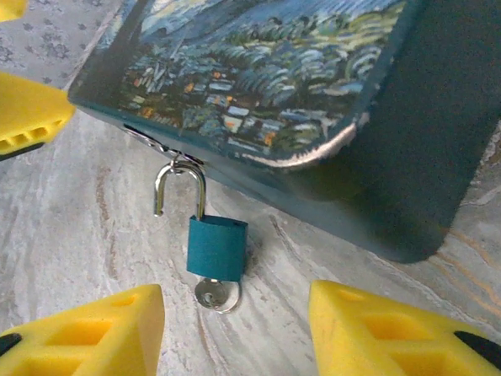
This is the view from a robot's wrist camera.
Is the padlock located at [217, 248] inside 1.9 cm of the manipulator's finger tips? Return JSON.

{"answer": false}

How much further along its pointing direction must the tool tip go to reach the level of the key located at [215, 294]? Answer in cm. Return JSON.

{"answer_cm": 4.0}

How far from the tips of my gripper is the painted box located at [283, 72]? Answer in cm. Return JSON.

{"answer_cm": 6.3}

